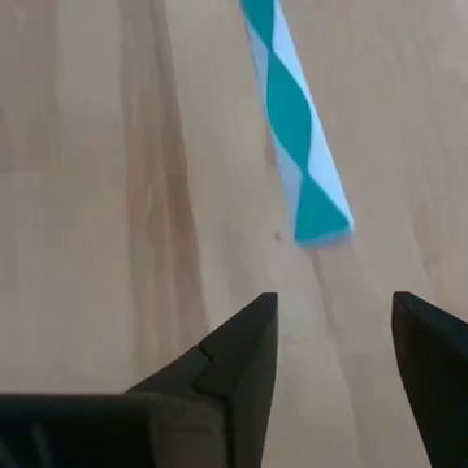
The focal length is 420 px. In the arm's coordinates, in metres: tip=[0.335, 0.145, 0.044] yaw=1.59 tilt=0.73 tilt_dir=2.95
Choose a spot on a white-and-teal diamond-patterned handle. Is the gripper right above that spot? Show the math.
White-and-teal diamond-patterned handle: pixel (319, 206)
Going straight down, the gripper lands at: (295, 333)
Error right in the image ≈ -0.008 m (measured in the arm's xy plane; from this camera angle, the point appears right of the landing spot)
Error up in the image ≈ 0.021 m
Image right, in the arm's axes = (cos(yaw), sin(yaw)) = (cos(1.59), sin(1.59)) = (-0.019, 1.000)
Image up, in the arm's axes = (-sin(yaw), cos(yaw)) = (-1.000, -0.019)
Move = error right * image right + error up * image up = -0.008 * (-0.019, 1.000) + 0.021 * (-1.000, -0.019) = (-0.021, -0.008) m
Target = tip + move = (0.335, 0.145) + (-0.021, -0.008) = (0.314, 0.137) m
Length of the move = sqrt((-0.021)^2 + (-0.008)^2) = 0.022 m
Lined up (within 0.02 m)? 0.022 >= 0.02, so no
